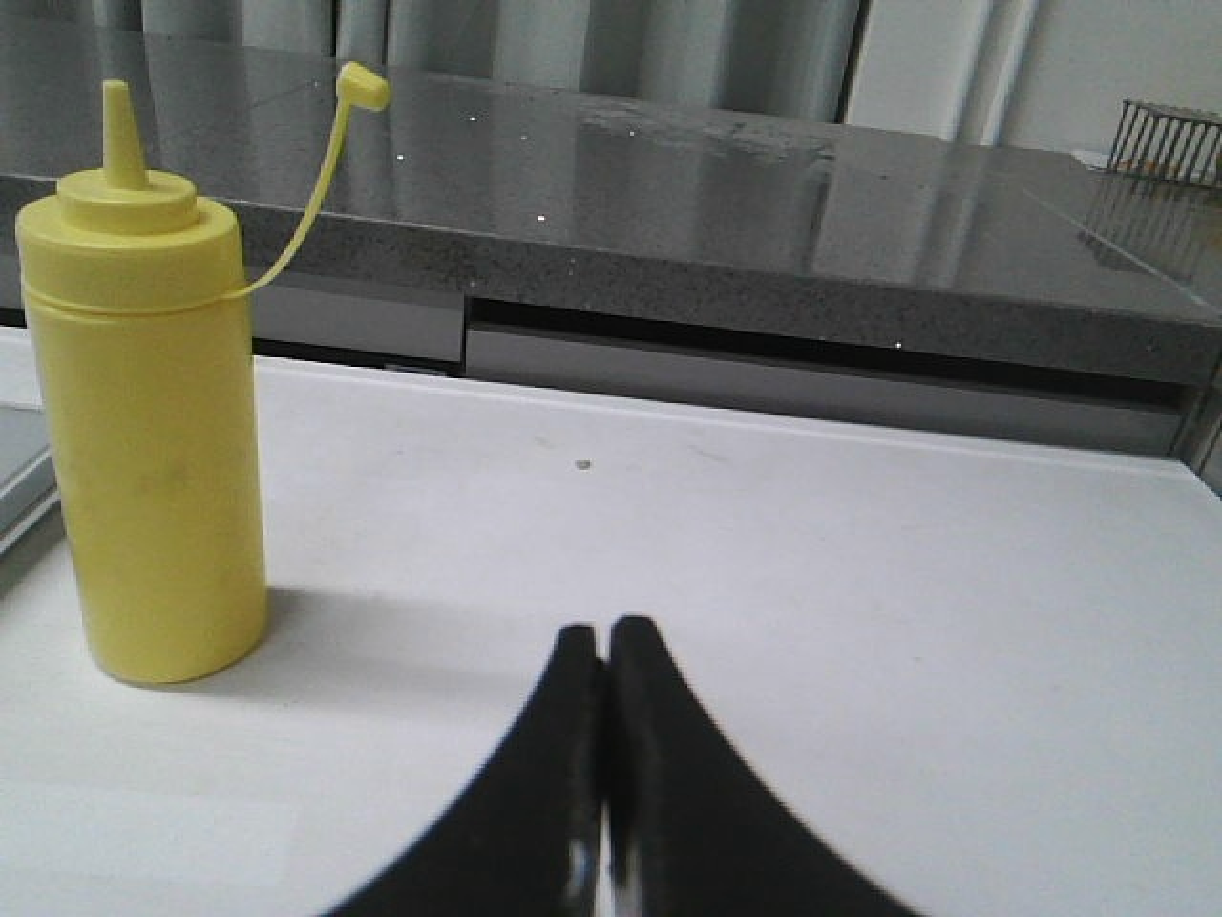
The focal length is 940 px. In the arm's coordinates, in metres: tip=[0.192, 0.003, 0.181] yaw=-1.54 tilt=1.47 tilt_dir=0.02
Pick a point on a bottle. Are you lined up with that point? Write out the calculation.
Bottle: at (151, 423)
Where the gripper would land if lowered vertically: below the image
Error right in the image: about -0.138 m
Error up in the image: about 0.171 m
Image right, in the arm's axes = (cos(yaw), sin(yaw)) = (cos(-1.54), sin(-1.54)) = (0.031, -1.000)
Image up, in the arm's axes = (-sin(yaw), cos(yaw)) = (1.000, 0.031)
Move = error right * image right + error up * image up = -0.138 * (0.031, -1.000) + 0.171 * (1.000, 0.031) = (0.167, 0.143) m
Goal = tip + move = (0.192, 0.003) + (0.167, 0.143) = (0.359, 0.146) m
Distance to move = sqrt(0.167^2 + 0.143^2) = 0.220 m
Lined up (within 0.02 m)? 0.220 >= 0.02, so no
